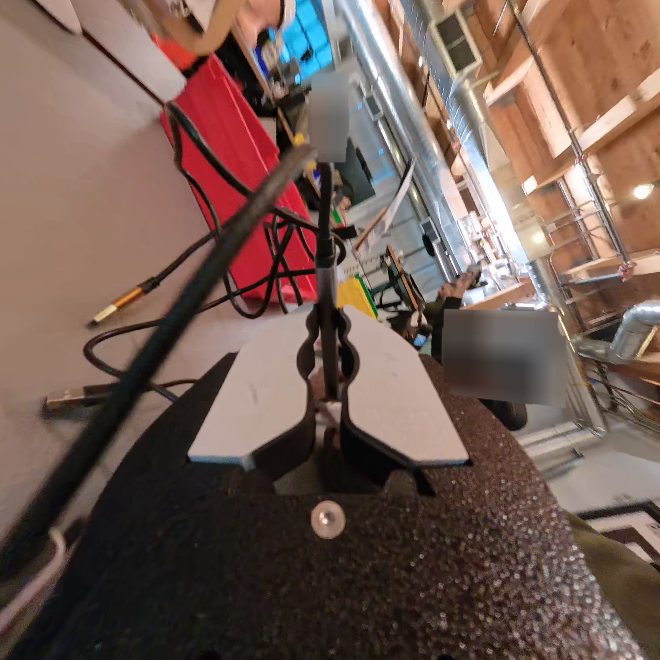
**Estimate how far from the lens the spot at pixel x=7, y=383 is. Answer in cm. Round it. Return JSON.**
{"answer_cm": 12}

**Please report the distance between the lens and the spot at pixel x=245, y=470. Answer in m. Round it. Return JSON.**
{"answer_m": 0.06}

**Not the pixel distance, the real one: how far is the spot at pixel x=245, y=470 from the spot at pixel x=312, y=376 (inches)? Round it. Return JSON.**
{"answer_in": 8}

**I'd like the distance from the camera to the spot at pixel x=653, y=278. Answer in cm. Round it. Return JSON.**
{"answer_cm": 275}

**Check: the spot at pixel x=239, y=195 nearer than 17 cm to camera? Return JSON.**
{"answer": false}

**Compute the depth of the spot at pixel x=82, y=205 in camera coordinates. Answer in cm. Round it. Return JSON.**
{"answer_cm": 19}

